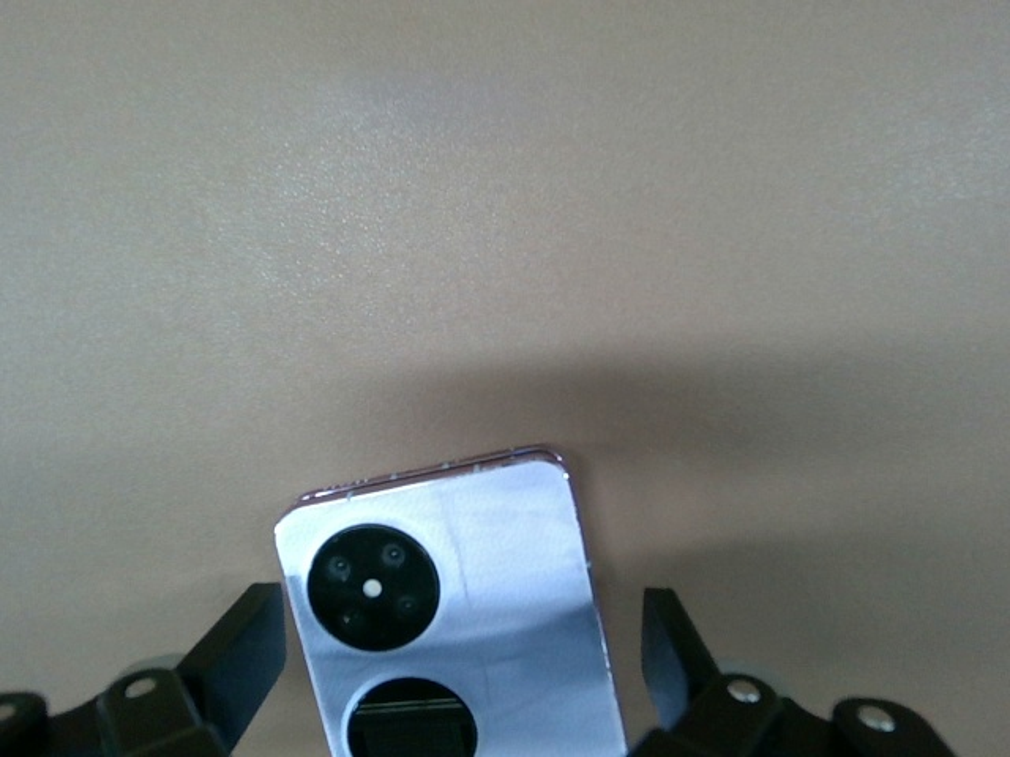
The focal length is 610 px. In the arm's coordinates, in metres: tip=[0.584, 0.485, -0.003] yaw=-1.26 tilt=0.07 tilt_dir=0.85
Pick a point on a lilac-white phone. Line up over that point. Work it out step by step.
Lilac-white phone: at (450, 623)
Where the gripper would land: (468, 603)
Error right in the picture ≈ -0.003 m
Error up in the picture ≈ 0.001 m
Picture right, in the arm's axes = (cos(yaw), sin(yaw)) = (cos(-1.26), sin(-1.26)) = (0.306, -0.952)
Picture up, in the arm's axes = (-sin(yaw), cos(yaw)) = (0.952, 0.306)
Move = error right × picture right + error up × picture up = -0.003 × (0.306, -0.952) + 0.001 × (0.952, 0.306) = (0.000, 0.003) m
Goal = tip + move = (0.584, 0.485) + (0.000, 0.003) = (0.584, 0.488) m
Distance to move = √(0.000² + 0.003²) = 0.003 m
Lined up already (within 0.02 m)? 0.003 < 0.02, so yes
